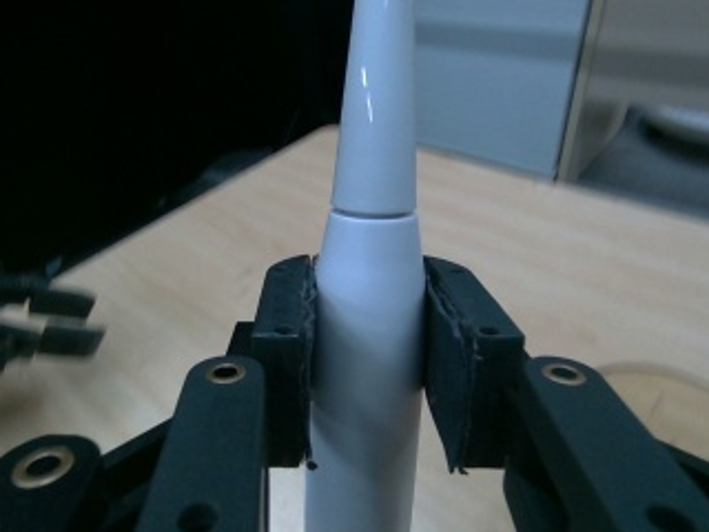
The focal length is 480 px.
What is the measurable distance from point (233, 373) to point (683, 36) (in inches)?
55.43

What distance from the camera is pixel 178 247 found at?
0.467 meters

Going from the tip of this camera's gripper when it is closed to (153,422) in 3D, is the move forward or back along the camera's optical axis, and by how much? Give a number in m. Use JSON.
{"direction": "forward", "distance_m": 0.201}

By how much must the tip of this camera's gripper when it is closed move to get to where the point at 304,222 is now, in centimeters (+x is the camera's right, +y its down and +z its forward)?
(-5.2, -5.0, 37.1)

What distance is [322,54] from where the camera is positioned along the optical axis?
1.420m

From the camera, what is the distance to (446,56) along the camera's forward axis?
141.5 centimetres

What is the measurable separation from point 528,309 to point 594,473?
1.097 ft

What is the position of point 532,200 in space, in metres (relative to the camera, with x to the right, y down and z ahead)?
(0.173, -0.064, 0.481)

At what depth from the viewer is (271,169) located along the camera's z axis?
0.576 meters

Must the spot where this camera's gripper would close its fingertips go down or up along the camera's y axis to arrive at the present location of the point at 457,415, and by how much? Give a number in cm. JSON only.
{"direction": "down", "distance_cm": 1.8}

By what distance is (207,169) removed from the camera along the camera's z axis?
1.502 meters

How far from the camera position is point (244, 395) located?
64 mm

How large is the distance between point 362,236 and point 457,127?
1525mm

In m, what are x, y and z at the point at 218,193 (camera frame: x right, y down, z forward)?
(-0.156, -0.083, 0.543)

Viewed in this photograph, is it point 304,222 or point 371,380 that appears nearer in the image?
point 371,380

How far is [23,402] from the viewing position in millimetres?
333

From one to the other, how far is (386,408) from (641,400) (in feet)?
0.907

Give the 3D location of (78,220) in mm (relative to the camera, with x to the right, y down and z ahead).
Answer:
(-749, -123, 1256)

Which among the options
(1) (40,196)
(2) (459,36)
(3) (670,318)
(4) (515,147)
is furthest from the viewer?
(4) (515,147)

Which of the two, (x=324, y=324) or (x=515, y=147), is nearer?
(x=324, y=324)

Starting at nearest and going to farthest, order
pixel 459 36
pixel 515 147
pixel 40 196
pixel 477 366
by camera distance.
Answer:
1. pixel 477 366
2. pixel 40 196
3. pixel 459 36
4. pixel 515 147

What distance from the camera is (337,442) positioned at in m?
0.096

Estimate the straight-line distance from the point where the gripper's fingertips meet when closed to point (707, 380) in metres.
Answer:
0.304

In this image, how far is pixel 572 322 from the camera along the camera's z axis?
35.8 centimetres

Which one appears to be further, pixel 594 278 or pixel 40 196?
pixel 40 196

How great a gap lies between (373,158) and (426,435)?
24.5cm
